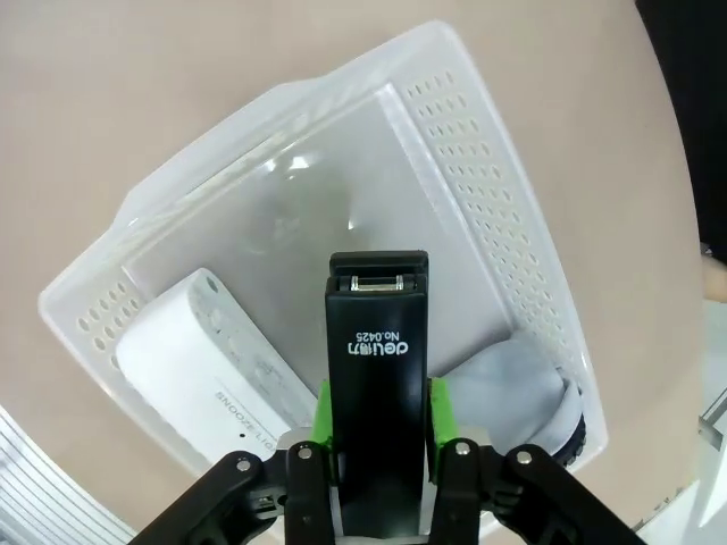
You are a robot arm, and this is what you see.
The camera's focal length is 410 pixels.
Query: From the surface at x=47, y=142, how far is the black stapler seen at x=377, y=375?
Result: about 233 mm
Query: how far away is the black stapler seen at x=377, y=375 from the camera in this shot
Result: about 117 mm
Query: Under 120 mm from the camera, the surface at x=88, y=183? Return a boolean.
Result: false
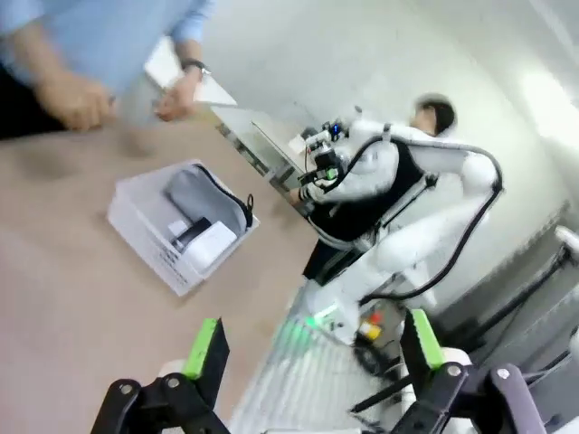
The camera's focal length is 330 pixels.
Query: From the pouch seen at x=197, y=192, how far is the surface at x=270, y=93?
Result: about 2929 mm
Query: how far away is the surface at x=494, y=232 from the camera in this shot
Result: about 3111 mm
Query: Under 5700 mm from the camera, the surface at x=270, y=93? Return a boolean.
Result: true
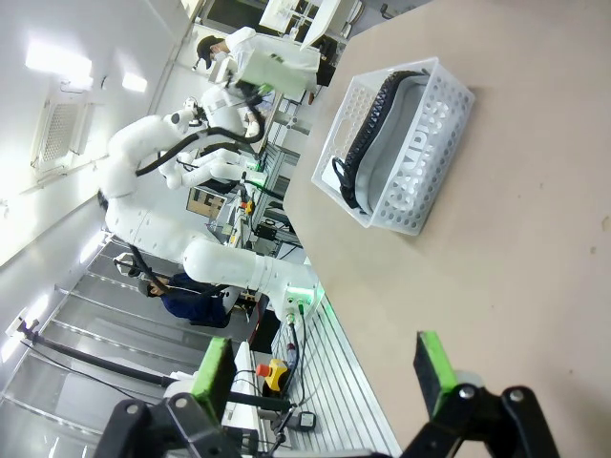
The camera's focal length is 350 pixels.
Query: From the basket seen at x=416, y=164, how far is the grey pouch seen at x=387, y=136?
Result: about 53 mm
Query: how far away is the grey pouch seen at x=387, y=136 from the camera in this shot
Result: about 402 mm
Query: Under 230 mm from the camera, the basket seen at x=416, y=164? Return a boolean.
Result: false
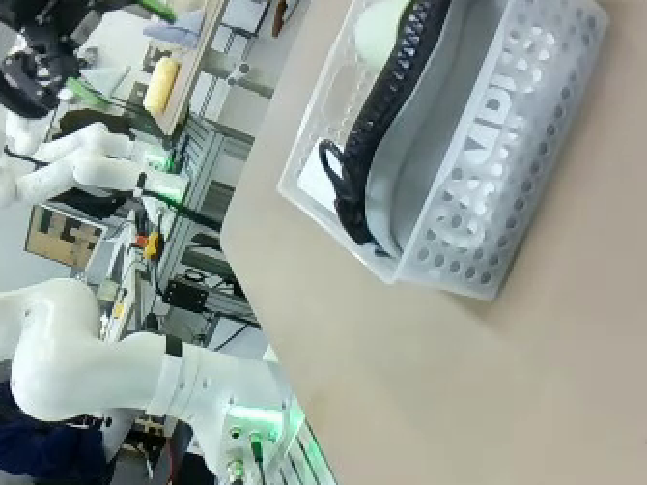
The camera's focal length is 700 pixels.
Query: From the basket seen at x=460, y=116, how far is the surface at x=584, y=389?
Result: about 158 mm
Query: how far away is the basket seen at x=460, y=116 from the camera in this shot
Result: about 375 mm
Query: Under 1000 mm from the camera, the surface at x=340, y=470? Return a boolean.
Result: true
